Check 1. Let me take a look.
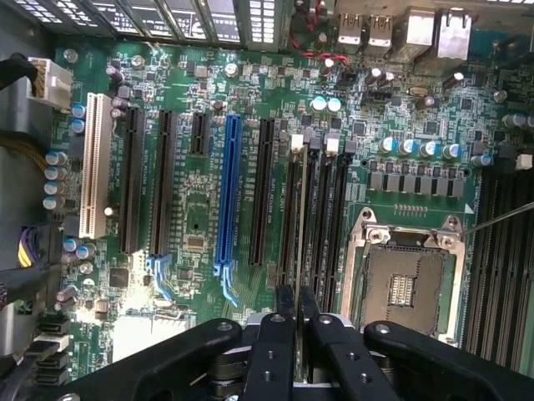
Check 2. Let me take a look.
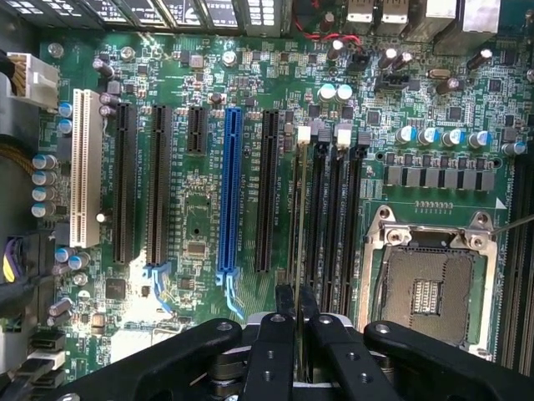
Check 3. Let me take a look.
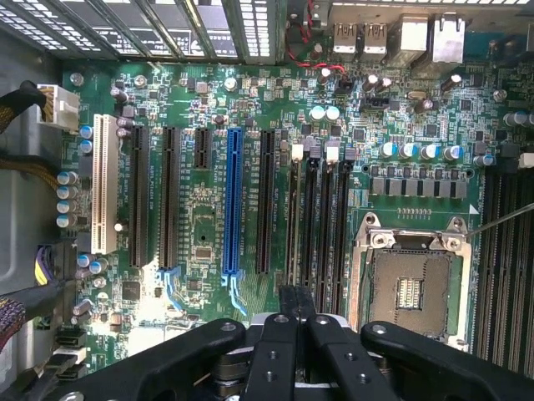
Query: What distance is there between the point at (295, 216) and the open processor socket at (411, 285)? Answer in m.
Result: 0.087 metres
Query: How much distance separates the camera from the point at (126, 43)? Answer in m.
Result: 0.210 metres
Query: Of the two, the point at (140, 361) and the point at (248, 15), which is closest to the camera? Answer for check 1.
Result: the point at (140, 361)
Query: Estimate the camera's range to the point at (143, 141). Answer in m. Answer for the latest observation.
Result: 0.203 metres
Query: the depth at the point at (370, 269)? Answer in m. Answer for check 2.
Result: 0.189 metres
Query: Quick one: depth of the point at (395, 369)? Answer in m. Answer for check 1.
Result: 0.099 metres
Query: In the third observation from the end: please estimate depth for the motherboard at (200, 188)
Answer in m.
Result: 0.207 metres
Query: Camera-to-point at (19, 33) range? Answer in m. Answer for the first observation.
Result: 0.182 metres
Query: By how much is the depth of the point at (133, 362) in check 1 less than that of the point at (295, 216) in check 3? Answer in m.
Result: 0.127 metres
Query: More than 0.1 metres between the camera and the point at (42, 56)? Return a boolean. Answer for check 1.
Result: true
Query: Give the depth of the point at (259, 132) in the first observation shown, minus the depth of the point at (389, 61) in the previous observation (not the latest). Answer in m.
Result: 0.030 metres
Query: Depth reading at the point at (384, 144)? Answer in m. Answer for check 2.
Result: 0.185 metres
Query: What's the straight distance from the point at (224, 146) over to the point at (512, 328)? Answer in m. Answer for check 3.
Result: 0.219 metres
